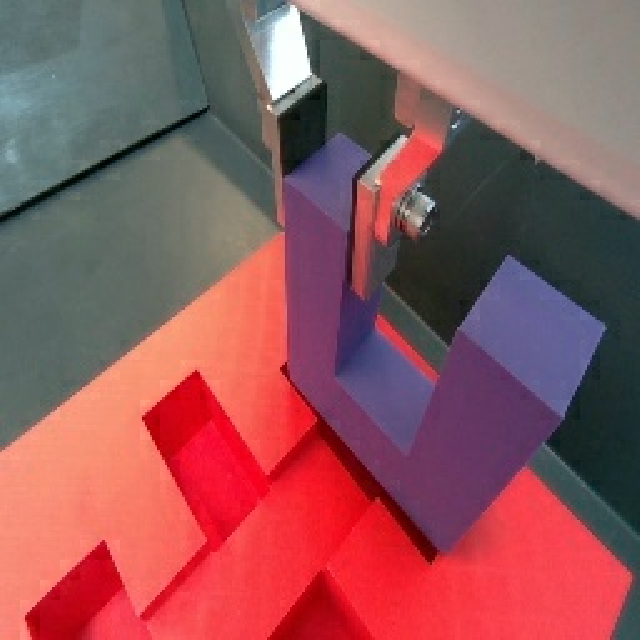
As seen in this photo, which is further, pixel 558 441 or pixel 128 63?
pixel 128 63

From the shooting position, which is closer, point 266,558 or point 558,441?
point 266,558

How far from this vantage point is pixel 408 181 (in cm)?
10.8

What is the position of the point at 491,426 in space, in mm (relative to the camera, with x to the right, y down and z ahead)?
(54, 24, 118)

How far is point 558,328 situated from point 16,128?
1.407 feet

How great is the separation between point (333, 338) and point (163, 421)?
110 mm

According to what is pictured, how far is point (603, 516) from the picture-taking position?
9.29 inches

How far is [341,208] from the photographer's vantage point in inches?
5.11

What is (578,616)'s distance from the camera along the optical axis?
162 mm

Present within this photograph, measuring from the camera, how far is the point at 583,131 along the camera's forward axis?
0.197 ft

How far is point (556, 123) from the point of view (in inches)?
2.45

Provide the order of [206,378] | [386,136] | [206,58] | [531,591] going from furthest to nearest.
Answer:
1. [206,58]
2. [386,136]
3. [206,378]
4. [531,591]

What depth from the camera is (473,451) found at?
0.13 meters

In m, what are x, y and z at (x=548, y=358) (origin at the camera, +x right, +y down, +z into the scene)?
(0.064, 0.008, 0.105)

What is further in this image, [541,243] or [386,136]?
[386,136]

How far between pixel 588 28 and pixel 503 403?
2.95 inches

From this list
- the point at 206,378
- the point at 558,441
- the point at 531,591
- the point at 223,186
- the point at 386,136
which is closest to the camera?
the point at 531,591

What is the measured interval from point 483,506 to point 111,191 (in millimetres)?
366

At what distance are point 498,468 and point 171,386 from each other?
0.16m

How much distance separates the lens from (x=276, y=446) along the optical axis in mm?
195

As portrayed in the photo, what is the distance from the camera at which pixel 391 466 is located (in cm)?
17.6

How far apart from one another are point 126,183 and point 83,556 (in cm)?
27.9

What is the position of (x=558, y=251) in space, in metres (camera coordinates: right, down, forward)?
(0.144, -0.030, 0.226)
